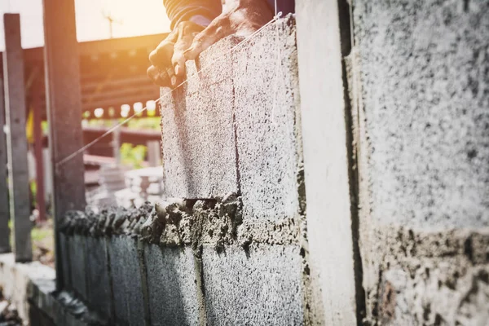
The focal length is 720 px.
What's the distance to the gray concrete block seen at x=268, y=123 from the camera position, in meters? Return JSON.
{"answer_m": 0.790}
